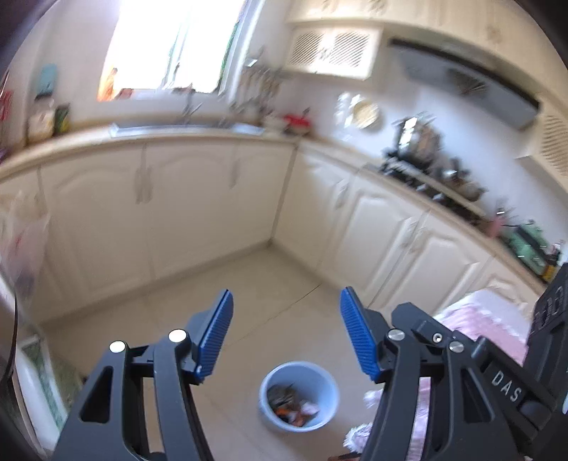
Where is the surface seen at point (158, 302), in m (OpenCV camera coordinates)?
(-0.660, 0.340, 0.956)

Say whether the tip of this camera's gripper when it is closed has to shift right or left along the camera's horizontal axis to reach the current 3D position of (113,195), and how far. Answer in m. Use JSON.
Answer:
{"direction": "left", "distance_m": 0.655}

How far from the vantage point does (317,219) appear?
129.1cm

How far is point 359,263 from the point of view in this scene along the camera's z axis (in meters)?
1.167

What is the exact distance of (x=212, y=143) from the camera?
33.53 inches

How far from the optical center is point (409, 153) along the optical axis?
1.031m

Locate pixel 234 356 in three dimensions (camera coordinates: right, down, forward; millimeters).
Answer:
(-231, 537, 856)

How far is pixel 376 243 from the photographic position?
1.071 metres

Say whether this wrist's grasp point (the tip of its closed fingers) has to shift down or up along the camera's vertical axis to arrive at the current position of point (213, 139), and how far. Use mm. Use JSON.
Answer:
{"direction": "up", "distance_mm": 460}

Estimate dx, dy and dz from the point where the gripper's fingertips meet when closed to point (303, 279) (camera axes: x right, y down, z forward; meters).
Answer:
(0.116, 0.247, 1.305)

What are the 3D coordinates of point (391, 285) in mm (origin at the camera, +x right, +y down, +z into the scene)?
(567, 264, 1060)

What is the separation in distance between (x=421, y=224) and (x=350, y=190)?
1.339 feet

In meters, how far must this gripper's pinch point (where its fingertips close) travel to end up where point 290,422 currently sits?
0.786

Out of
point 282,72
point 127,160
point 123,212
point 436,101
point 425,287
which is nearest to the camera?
point 127,160

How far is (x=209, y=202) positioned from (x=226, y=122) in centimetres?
74.2

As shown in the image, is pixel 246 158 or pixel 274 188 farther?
pixel 274 188

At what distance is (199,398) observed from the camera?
63.7 cm

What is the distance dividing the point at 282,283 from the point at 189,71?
62.18 inches

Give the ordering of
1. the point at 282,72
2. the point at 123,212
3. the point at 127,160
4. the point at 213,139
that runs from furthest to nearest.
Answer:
the point at 282,72
the point at 213,139
the point at 123,212
the point at 127,160

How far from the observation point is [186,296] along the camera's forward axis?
3.462 ft

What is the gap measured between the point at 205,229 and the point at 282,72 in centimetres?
145.6

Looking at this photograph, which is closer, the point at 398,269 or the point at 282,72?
the point at 398,269

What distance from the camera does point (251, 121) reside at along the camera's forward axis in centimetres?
157.9

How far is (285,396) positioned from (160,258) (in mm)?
844

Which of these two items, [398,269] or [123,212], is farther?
[398,269]

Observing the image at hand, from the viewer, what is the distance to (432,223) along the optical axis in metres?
0.847

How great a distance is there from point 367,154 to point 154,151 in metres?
1.443
